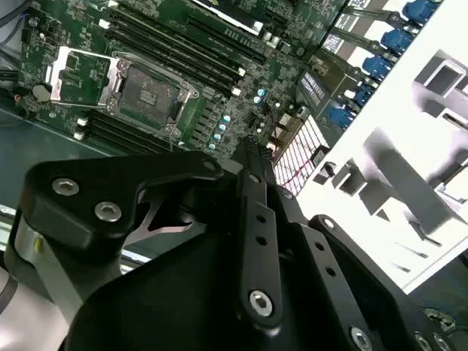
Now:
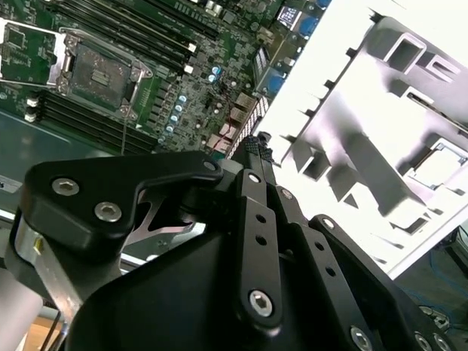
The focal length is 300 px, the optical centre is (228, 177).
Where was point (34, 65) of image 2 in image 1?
[85, 86]
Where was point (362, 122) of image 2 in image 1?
[393, 139]
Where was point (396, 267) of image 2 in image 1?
[419, 275]
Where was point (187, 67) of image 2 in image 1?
[235, 90]
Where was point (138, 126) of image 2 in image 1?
[180, 143]
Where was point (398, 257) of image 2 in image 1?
[422, 266]
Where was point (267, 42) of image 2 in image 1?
[321, 72]
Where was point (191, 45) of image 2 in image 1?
[240, 69]
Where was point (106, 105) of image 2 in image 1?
[151, 124]
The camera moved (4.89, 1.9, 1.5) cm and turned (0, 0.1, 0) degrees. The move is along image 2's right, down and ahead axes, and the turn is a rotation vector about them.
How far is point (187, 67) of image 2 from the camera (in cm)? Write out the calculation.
Same point in image 1: (235, 90)
Lens distortion: small
Corrected for the turn = (235, 90) rotated by (0, -0.1, 0) degrees = (234, 90)
Parallax in x = 234 - 187 = 47 px
Pixels from centre = 234 - 228 = 6 px
Depth = (focal length * move right - pixels from centre * move ahead) / parallax = (300 * 4.89 - 6 * 1.5) / 47 = (1467 - 9) / 47 = 1458 / 47 = 31.0 cm
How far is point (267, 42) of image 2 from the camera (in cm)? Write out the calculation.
Same point in image 1: (321, 72)
Lens distortion: small
Corrected for the turn = (321, 72) rotated by (0, -0.1, 0) degrees = (320, 72)
Parallax in x = 320 - 267 = 53 px
Pixels from centre = 320 - 228 = 92 px
Depth = (focal length * move right - pixels from centre * move ahead) / parallax = (300 * 4.89 - 92 * 1.5) / 53 = (1467 - 138) / 53 = 1329 / 53 = 25.1 cm
